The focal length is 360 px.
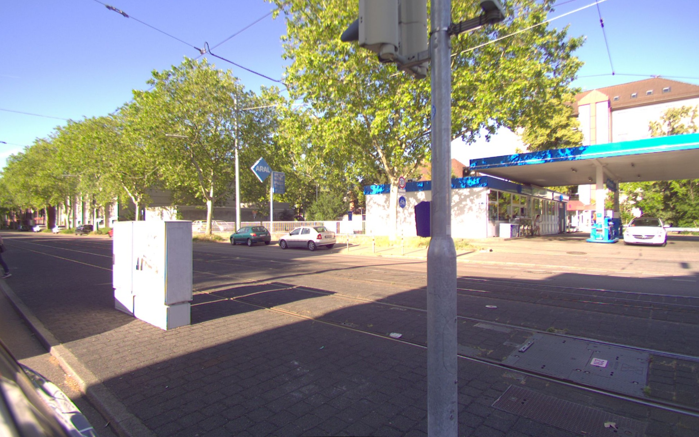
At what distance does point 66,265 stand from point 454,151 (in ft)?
49.5

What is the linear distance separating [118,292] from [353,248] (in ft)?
50.0

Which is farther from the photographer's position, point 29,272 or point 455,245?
point 455,245

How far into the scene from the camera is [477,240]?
2228 cm

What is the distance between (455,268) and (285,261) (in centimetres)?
592

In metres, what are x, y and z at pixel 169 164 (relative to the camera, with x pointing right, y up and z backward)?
(-16.81, 4.92, -35.02)

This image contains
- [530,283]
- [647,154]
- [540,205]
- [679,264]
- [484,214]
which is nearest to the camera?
[530,283]

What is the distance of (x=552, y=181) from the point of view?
2982cm

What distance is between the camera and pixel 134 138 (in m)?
27.2

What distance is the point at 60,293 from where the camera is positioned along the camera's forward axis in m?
7.37

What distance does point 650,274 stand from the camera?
35.0 feet

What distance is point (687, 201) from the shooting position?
40684 mm

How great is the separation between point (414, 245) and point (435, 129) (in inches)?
726

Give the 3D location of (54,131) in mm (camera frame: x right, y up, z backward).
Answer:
(-40088, 11497, -50247)

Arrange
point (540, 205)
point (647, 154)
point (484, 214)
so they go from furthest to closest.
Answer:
point (540, 205)
point (484, 214)
point (647, 154)

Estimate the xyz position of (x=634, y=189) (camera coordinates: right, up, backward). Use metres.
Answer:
(29.51, 2.74, -36.97)

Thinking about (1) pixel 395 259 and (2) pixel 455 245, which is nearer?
(1) pixel 395 259

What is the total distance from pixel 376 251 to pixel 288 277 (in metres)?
10.9

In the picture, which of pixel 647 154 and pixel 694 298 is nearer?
pixel 694 298

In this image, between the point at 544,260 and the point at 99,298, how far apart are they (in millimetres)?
14377

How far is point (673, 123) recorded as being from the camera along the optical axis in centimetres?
4339

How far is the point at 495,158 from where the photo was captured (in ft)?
72.7

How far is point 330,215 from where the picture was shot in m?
32.3
